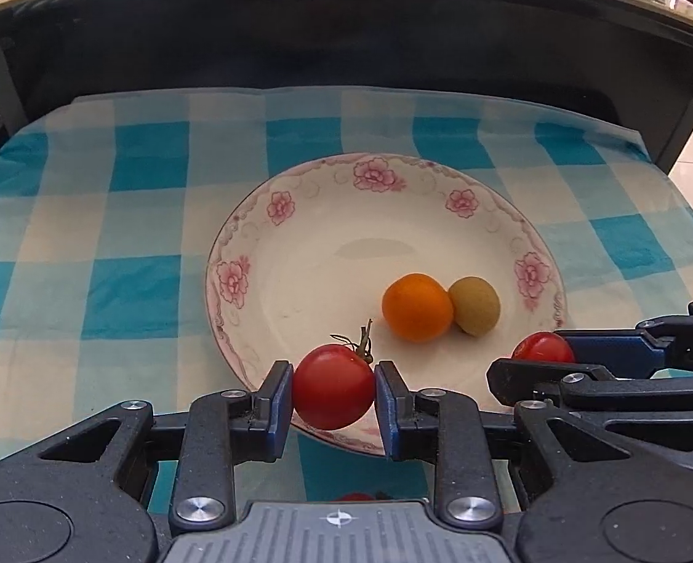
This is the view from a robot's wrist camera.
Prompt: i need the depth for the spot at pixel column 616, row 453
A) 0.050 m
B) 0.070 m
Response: B

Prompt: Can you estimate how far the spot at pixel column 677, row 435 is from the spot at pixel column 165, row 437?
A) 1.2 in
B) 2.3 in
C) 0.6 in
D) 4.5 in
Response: D

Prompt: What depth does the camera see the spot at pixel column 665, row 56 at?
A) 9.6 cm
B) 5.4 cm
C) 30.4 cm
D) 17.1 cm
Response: C

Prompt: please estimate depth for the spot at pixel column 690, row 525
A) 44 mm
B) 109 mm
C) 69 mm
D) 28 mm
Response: A

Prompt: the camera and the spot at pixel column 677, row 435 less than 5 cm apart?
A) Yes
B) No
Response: B

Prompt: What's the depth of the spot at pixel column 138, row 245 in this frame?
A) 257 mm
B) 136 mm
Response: A

